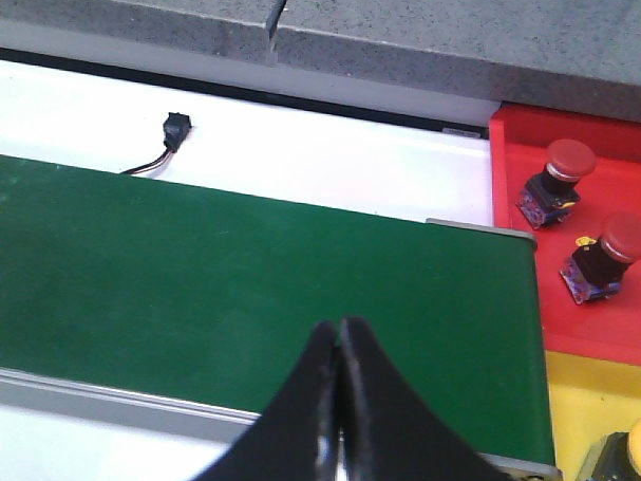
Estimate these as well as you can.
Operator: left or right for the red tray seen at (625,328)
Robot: right
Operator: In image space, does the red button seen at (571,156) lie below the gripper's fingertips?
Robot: no
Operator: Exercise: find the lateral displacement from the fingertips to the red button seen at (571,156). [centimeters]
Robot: right by 18
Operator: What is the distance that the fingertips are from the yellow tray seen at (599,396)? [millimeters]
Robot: 324
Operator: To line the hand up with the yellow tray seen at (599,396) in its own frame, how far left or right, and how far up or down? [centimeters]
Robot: right by 18; down by 17
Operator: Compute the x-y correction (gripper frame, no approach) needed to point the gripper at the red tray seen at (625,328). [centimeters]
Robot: right by 22; down by 15
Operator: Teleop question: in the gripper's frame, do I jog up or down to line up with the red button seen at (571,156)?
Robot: down
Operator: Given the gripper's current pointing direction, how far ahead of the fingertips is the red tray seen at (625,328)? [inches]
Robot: 10
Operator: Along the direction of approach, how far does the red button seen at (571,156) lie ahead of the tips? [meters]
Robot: 0.30
